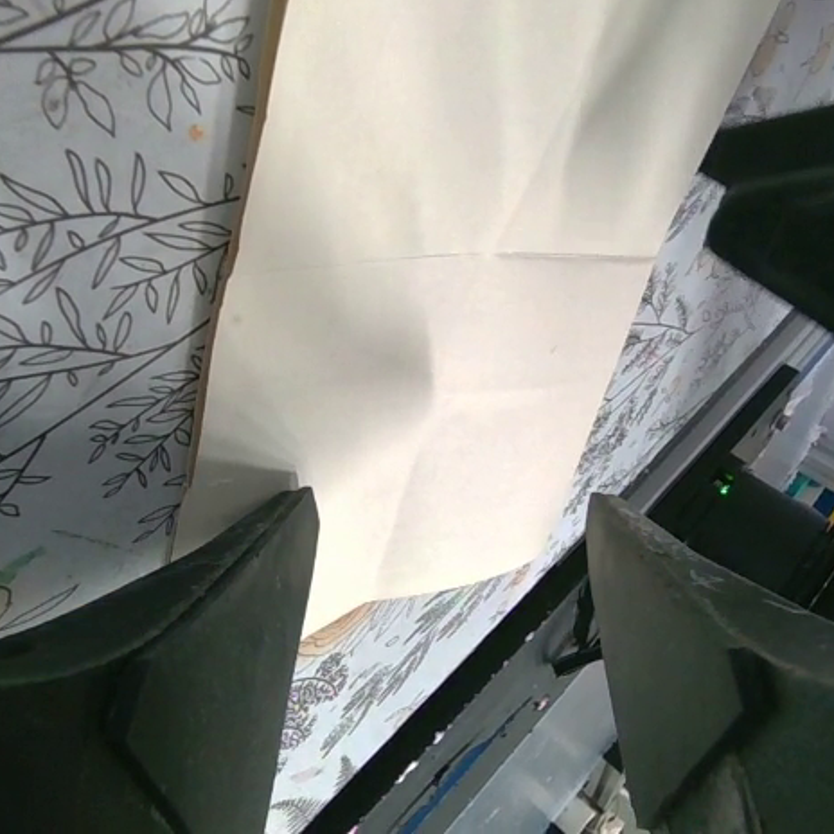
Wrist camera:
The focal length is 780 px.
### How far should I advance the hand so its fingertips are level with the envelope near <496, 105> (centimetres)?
4.5 cm

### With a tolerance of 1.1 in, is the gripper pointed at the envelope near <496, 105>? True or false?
false

